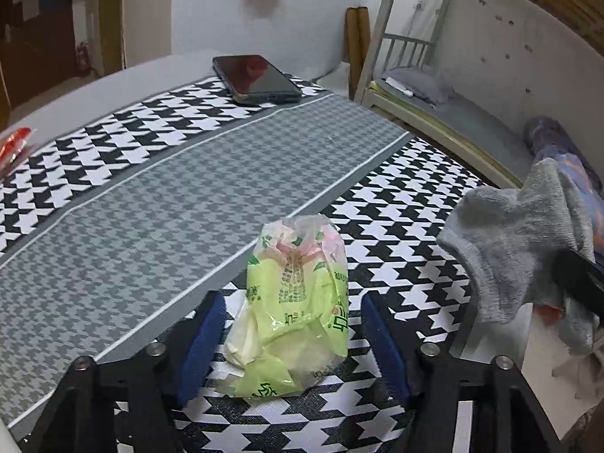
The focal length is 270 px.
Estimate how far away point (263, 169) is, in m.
0.194
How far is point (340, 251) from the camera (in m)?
0.123
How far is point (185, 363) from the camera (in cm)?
7.0
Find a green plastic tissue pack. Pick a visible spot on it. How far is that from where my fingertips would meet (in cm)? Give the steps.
Where the fingertips would meet: at (291, 296), depth: about 13.1 cm
Green plastic tissue pack: at (289, 335), depth: about 9.4 cm
Forward = object depth - fingertip depth = 9.4 - 13.1 = -3.7 cm
Right of the fingertips: about -0.1 cm
Down from the fingertips: about 0.5 cm
Distance = sqrt(forward^2 + right^2 + down^2) = sqrt((-3.7)^2 + (-0.1)^2 + 0.5^2) = 3.7 cm
